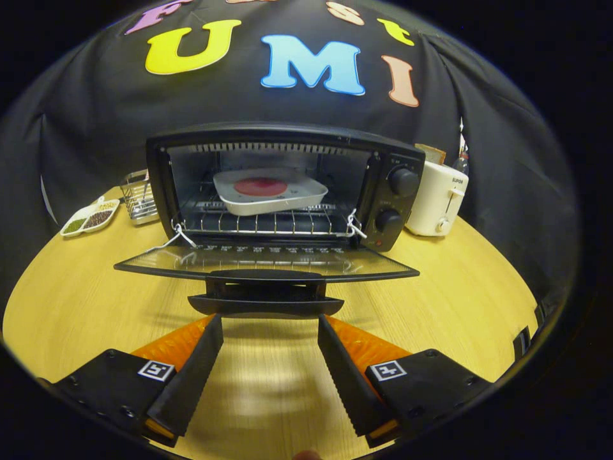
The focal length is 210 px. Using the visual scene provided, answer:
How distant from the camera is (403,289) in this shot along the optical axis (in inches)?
10.05

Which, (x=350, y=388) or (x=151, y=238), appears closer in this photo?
(x=350, y=388)

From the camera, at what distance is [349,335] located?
0.11m

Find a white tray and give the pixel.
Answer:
[269, 191]

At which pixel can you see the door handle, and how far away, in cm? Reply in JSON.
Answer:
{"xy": [265, 304], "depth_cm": 12.9}

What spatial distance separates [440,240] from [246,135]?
425mm

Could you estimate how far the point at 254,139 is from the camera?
0.19 metres

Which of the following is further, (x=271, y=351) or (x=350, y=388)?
(x=271, y=351)

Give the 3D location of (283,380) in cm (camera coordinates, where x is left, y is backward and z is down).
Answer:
(1.4, -13.6, 14.9)

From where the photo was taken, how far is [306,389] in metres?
0.13

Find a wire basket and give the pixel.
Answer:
(139,195)

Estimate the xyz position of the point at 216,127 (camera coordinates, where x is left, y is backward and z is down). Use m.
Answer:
(0.088, -0.177, -0.123)

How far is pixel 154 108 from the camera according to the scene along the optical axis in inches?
15.87

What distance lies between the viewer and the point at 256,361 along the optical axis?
5.85 inches

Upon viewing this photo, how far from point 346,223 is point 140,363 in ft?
0.91

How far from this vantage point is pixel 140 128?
419 millimetres

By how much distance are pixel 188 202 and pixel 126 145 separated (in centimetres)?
50.3

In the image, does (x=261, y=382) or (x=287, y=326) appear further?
(x=287, y=326)

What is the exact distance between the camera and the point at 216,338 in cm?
11.4

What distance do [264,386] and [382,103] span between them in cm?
90.6

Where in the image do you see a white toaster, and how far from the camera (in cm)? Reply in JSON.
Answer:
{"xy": [437, 198], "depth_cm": 33.8}
